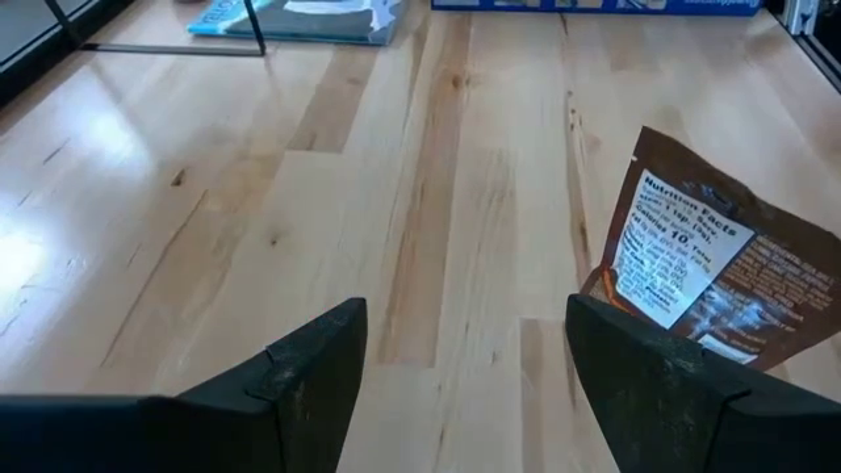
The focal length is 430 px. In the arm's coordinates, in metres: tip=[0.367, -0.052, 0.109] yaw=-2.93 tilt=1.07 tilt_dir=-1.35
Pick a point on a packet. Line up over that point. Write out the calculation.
Packet: pixel (719, 267)
Spot straight below the gripper: (449, 445)
Gap right in the image ≈ 0.094 m
Gap up in the image ≈ 0.033 m
Image right, in the arm's axes = (cos(yaw), sin(yaw)) = (cos(-2.93), sin(-2.93)) = (-0.978, -0.210)
Image up, in the arm's axes = (-sin(yaw), cos(yaw)) = (0.210, -0.978)
Move = gap right × image right + gap up × image up = 0.094 × (-0.978, -0.210) + 0.033 × (0.210, -0.978) = (-0.085, -0.052) m
Goal = tip + move = (0.367, -0.052) + (-0.085, -0.052) = (0.282, -0.104) m
Length of the move = √((-0.085)² + (-0.052)²) = 0.100 m
Lined up before the move (within 0.02 m)? 0.100 ≥ 0.02, so no
